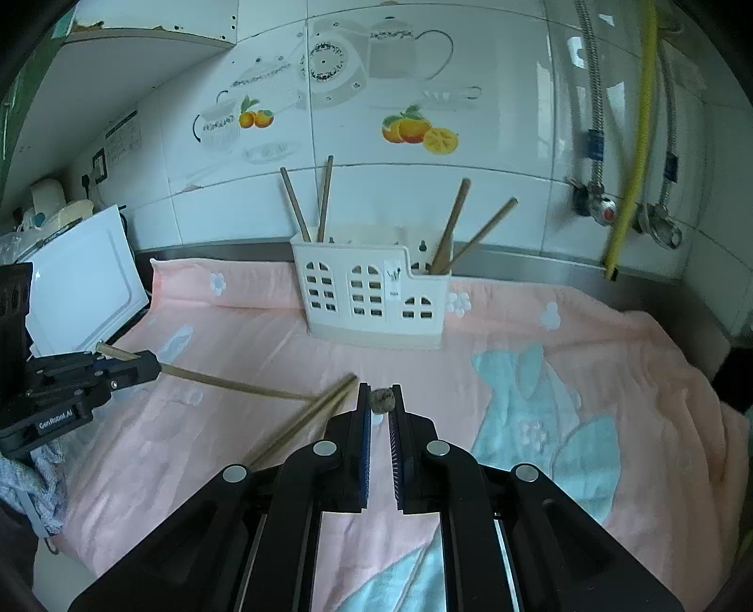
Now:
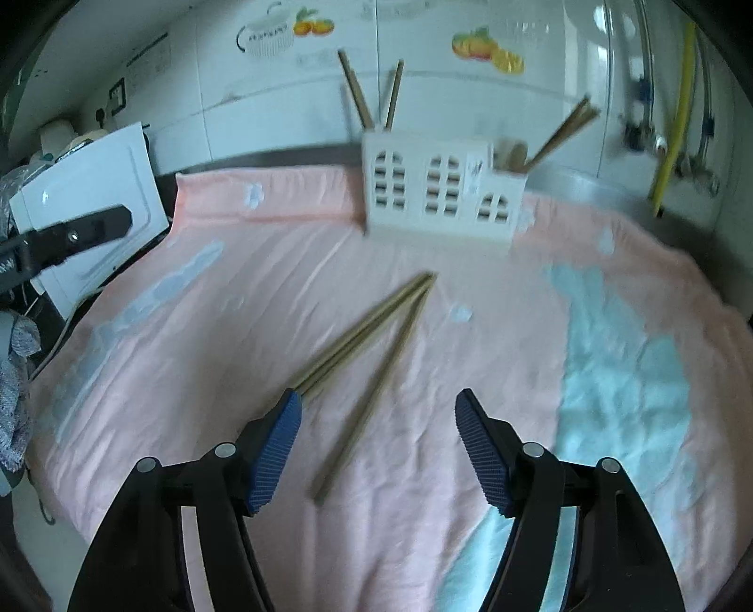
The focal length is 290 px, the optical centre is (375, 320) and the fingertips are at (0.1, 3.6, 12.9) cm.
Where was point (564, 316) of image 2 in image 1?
[480, 413]
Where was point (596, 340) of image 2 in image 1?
[510, 436]
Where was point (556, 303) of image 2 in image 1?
[475, 398]
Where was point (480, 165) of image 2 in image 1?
[398, 272]
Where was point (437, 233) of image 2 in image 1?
[368, 331]
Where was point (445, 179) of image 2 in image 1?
[368, 286]
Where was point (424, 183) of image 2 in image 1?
[349, 290]
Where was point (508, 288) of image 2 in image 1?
[429, 385]
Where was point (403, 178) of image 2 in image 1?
[331, 285]
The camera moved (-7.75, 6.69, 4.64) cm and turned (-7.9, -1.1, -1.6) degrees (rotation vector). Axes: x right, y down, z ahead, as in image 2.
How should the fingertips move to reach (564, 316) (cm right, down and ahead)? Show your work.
In image 1: (480, 413)
Lens distortion: too large to triangulate
Estimated depth ≈ 25.2 cm
Right of the camera ≈ 19.4 cm
Down from the camera ≈ -0.4 cm
From the fingertips = (right, down, depth) − fingertips = (19.4, -0.4, 25.2) − (0.1, 3.6, 12.9) = (19.3, -4.0, 12.3) cm
Between the fingers? no
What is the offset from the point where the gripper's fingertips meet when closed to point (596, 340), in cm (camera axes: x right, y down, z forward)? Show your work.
In image 1: (510, 436)
Lens distortion: too large to triangulate
Estimated depth ≈ 22.4 cm
Right of the camera ≈ 21.8 cm
Down from the camera ≈ 2.0 cm
From the fingertips = (right, down, depth) − fingertips = (21.8, 2.0, 22.4) − (0.1, 3.6, 12.9) = (21.7, -1.6, 9.5) cm
Between the fingers? no
